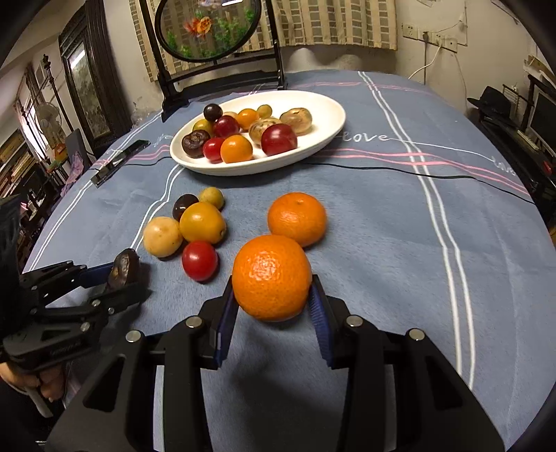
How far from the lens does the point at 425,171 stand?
191 millimetres

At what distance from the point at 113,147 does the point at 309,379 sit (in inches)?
25.00

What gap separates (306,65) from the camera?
886 millimetres

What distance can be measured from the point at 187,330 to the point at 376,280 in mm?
125

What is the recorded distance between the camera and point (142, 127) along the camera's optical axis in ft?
1.580

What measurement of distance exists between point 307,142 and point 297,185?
0.274 feet

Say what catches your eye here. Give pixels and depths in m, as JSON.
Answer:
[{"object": "white plate", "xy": [327, 104], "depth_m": 0.285}, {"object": "orange", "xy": [272, 276], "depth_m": 0.096}]

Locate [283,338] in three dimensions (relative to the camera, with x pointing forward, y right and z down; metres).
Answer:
(0.123, 0.005, 0.071)

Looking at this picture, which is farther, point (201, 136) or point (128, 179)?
point (128, 179)

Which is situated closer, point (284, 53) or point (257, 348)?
point (257, 348)

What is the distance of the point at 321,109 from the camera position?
0.953 feet

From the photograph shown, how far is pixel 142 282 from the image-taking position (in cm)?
16.6

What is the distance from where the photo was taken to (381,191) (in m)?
0.187

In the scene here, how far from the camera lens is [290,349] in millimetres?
118

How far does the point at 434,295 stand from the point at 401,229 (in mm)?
63

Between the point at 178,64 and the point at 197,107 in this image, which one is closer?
the point at 197,107

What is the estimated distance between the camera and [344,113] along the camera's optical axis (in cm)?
24.2

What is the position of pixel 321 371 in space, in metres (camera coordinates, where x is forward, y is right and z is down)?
(0.105, 0.028, 0.087)
